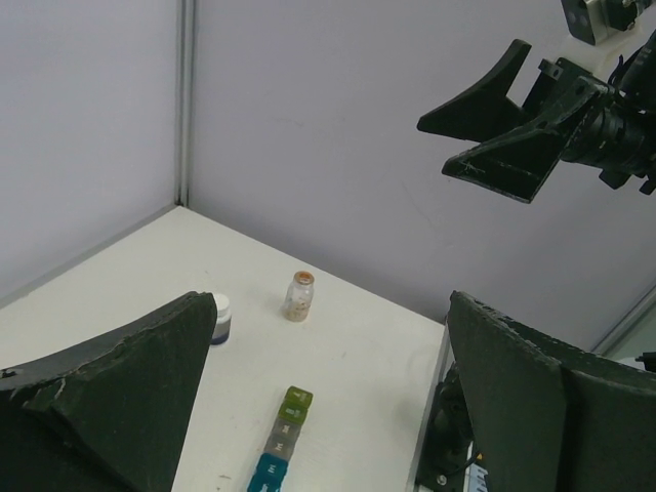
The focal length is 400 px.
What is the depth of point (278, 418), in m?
0.594
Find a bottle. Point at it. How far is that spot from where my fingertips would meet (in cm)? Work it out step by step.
Where the fingertips would meet: pixel (328, 298), depth ≈ 14.9 cm
Bottle: pixel (301, 287), depth ≈ 74.7 cm
Ahead = object depth - fingertip depth = 74.7 - 14.9 = 59.8 cm
Right of the fingertips ≈ -4.9 cm
Down from the fingertips ≈ 5.1 cm
Distance = √(ahead² + right² + down²) = √(59.8² + (-4.9)² + 5.1²) = 60.2 cm
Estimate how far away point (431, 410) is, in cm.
67.3
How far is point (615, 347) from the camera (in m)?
0.779
